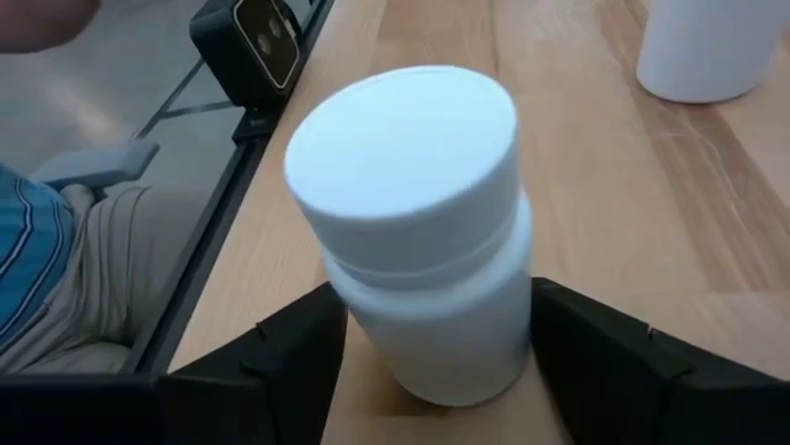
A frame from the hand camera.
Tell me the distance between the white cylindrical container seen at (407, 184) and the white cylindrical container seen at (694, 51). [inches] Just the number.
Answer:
5.4
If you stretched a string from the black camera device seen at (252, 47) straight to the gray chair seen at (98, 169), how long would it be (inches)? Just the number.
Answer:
25.9
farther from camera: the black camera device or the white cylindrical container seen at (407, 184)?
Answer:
black camera device
